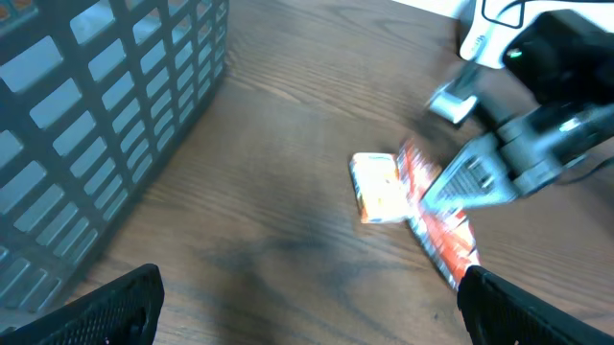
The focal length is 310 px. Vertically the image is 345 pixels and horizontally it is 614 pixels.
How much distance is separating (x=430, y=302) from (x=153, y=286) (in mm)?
272

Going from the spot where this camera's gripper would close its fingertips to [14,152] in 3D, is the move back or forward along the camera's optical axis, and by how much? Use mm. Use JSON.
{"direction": "forward", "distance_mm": 39}

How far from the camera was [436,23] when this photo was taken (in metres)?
0.566

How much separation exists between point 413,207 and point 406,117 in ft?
0.494

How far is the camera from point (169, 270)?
0.264 metres

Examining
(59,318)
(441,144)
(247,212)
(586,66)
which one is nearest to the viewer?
(59,318)

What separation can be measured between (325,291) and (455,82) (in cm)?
23.4

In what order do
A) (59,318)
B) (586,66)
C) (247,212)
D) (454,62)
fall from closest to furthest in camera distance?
(59,318) → (586,66) → (247,212) → (454,62)

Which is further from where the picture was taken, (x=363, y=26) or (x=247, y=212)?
(x=363, y=26)

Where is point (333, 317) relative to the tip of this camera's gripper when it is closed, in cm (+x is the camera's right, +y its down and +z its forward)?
(2.1, 9.2, 17.5)

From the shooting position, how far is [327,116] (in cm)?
39.3

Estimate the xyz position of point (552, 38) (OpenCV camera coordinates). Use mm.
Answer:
(189, -105, 240)

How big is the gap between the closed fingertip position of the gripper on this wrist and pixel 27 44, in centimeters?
14.0

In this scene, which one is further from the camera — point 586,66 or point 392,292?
point 392,292

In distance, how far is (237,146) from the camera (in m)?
0.343

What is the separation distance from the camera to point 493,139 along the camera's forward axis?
0.274 m

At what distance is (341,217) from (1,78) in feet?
0.872

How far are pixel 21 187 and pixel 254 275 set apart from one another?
0.583 ft

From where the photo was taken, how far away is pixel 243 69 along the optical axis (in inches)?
16.07

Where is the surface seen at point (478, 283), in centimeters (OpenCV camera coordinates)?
(4.7, 3.1, 8.7)

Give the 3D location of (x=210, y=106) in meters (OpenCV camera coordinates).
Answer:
(-0.116, -0.078, 0.365)

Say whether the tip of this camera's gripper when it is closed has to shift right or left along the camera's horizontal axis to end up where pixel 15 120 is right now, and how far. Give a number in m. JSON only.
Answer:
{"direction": "left", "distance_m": 0.122}

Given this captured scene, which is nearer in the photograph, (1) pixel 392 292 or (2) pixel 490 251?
(1) pixel 392 292

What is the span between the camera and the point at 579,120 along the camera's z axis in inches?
9.13

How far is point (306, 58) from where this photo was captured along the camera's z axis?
44.5 cm

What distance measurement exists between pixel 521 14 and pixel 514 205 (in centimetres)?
32.1

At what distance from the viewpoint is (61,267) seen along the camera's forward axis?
0.208m
